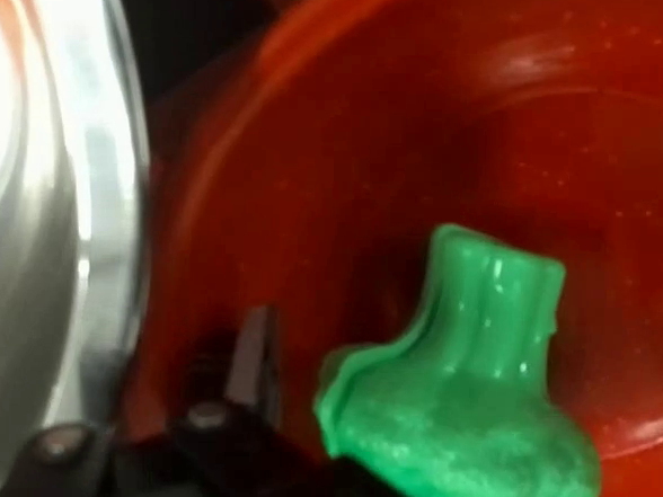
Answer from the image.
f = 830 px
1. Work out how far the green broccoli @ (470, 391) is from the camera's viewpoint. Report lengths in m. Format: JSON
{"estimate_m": 0.153}
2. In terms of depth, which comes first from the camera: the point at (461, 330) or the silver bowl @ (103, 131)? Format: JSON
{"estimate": "silver bowl @ (103, 131)"}
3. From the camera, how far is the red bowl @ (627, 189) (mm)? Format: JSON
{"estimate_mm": 171}
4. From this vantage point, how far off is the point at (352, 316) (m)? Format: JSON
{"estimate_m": 0.184}
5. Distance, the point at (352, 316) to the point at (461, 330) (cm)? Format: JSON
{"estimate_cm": 3.3}
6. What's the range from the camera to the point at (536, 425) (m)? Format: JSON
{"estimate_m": 0.150}
